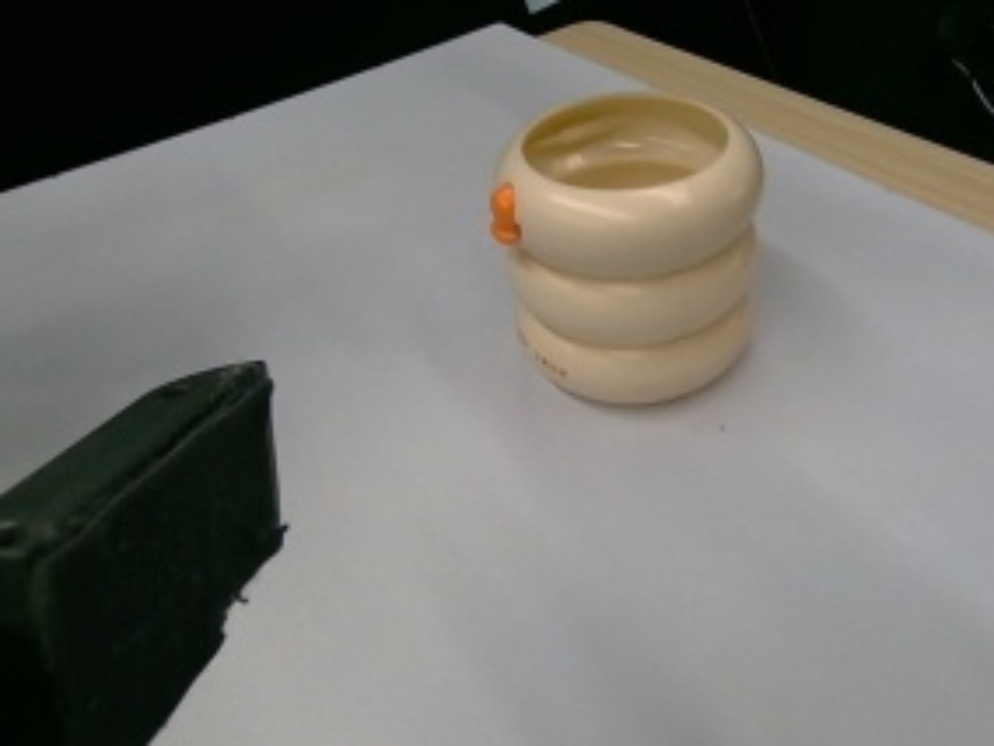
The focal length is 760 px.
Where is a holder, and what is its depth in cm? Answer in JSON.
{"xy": [635, 250], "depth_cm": 26.0}
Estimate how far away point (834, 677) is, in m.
0.228
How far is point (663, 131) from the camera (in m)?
0.313
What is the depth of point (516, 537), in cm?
27.6
